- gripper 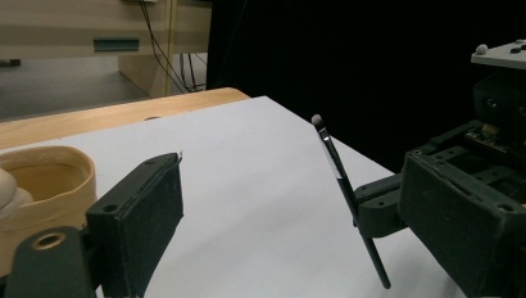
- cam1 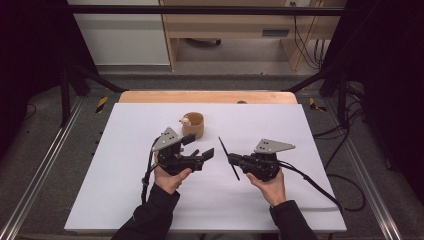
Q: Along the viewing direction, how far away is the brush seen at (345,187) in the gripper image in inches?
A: 5.8 inches
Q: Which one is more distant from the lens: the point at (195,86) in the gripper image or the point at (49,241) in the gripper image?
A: the point at (195,86) in the gripper image
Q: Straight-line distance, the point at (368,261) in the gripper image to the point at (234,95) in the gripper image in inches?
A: 18.0 inches
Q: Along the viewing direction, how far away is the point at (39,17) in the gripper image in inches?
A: 42.9 inches
